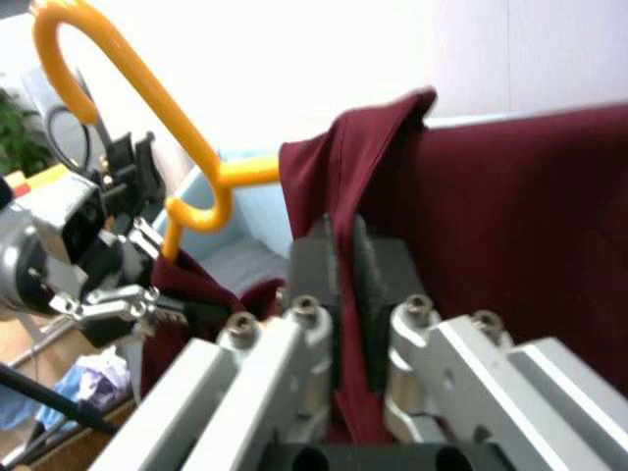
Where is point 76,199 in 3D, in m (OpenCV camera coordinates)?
(-0.183, -0.021, 0.248)

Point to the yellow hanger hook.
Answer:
(129, 62)

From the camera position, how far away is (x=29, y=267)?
291 mm

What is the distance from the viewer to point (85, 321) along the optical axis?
26.7 cm

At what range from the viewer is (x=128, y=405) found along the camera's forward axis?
1.320 metres

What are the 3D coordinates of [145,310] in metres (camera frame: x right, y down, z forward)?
(-0.138, 0.047, 0.266)

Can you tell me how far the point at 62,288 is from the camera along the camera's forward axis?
278 mm

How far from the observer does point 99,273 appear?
0.277 m

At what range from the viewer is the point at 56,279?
0.903 ft

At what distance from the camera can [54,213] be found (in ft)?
0.791

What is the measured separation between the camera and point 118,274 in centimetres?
28.3
